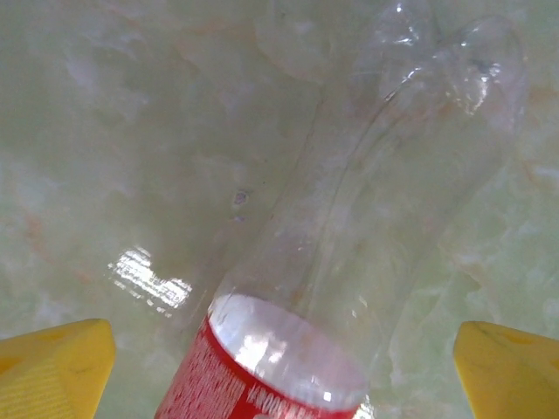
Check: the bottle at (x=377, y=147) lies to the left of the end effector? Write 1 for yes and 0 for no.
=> 0
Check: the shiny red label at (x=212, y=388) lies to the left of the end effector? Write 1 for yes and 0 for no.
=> 1
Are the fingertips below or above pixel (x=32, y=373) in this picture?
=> above
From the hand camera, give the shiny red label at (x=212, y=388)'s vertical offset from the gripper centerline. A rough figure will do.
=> 23 mm down
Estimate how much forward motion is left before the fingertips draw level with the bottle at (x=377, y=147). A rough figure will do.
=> 72 mm
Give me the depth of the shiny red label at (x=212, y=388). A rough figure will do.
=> 101 mm
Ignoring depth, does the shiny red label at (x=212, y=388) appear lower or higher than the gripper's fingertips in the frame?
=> lower
